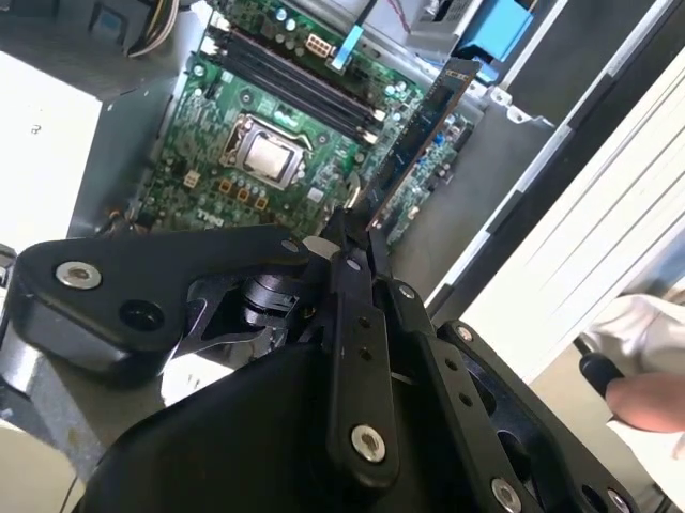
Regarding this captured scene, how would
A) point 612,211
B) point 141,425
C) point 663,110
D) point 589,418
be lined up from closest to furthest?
point 141,425
point 663,110
point 612,211
point 589,418

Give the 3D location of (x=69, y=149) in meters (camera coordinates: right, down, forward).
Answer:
(-0.158, -0.062, 0.243)

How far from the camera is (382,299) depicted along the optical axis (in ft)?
0.414

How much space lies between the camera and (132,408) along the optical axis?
2.55 inches

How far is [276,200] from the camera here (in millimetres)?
417

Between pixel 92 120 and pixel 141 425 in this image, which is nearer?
pixel 141 425

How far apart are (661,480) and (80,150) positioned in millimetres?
981

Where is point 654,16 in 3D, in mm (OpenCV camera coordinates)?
(164, -126, 220)

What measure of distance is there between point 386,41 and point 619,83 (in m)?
0.199

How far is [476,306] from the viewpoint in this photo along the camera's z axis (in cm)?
29.5

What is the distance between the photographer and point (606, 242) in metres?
0.484

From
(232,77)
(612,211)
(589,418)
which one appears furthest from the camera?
(589,418)

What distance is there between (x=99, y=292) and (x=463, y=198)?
1.075ft

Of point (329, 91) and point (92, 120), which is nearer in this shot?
point (92, 120)

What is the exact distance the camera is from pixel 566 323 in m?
0.542

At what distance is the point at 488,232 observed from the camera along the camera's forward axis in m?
0.275

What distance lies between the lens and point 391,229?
436mm

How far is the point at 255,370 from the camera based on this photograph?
0.076 m

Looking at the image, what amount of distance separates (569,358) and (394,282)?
1.836 metres

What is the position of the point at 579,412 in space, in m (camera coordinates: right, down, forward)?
(1.044, 0.686, 1.837)

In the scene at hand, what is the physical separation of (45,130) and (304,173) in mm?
212

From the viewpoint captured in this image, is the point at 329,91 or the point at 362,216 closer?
the point at 362,216

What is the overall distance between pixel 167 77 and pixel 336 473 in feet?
1.186
